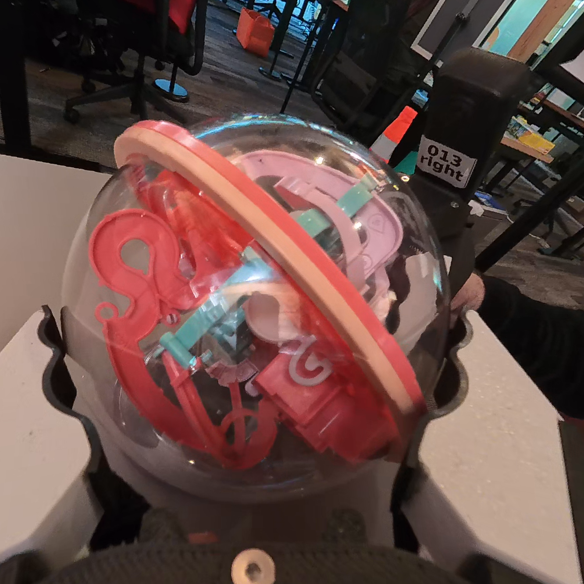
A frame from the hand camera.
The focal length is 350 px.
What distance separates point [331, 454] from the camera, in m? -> 0.104 m
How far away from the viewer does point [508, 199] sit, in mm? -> 4315 mm
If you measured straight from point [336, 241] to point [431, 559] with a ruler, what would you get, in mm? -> 79 mm
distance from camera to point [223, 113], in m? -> 2.540 m
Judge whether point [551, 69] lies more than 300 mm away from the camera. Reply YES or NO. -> YES
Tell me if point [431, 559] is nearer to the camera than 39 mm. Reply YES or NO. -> NO
